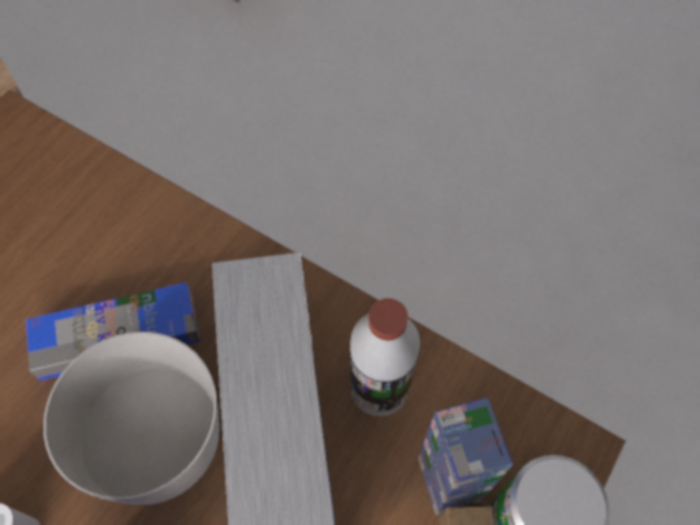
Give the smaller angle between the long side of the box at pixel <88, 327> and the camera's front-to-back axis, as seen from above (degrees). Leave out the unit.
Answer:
75
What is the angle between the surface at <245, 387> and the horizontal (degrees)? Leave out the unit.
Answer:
0
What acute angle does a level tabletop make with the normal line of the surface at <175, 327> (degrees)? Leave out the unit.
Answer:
88
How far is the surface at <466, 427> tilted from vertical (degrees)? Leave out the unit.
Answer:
90
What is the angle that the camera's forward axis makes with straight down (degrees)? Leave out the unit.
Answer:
28
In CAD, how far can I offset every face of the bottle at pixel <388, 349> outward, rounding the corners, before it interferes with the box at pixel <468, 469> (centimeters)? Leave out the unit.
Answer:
4.8
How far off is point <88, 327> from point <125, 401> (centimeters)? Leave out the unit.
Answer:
7.9
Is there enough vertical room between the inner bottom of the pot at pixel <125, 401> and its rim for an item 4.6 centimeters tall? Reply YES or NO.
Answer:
YES.
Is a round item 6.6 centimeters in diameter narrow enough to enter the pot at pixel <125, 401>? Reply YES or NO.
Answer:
YES.
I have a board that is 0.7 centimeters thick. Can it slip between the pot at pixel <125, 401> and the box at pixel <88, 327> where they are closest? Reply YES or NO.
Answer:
YES.
